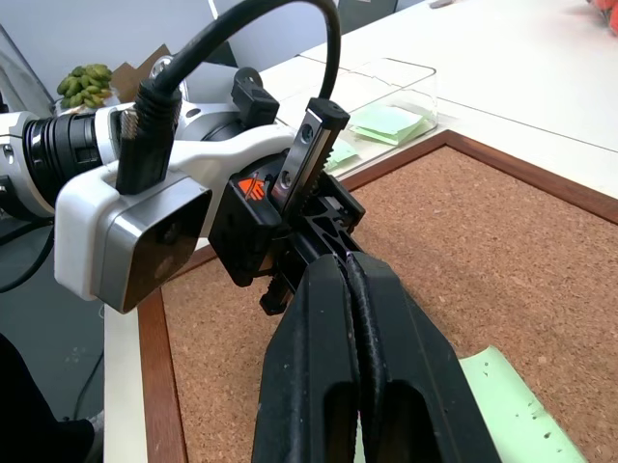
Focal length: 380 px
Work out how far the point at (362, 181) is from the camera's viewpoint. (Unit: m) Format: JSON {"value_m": 0.309}
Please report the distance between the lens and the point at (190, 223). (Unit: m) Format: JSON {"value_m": 0.133}
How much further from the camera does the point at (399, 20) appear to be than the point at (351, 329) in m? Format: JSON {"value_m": 0.673}
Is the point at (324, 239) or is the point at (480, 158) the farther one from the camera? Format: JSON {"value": "point at (480, 158)"}
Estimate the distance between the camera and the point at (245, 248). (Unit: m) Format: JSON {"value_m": 0.149}
